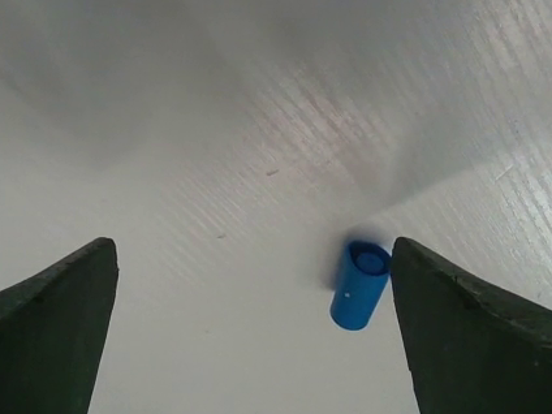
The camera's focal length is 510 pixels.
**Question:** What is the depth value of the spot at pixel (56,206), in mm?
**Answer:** Roughly 183 millimeters

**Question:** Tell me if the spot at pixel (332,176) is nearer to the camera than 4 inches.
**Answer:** No

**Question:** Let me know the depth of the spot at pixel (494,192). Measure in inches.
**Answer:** Roughly 6.0 inches

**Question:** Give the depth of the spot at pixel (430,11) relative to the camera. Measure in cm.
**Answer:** Roughly 12.0 centimeters

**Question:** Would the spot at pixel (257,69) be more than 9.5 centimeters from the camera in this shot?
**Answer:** Yes

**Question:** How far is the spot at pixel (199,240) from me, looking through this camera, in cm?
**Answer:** Roughly 18.5 centimeters

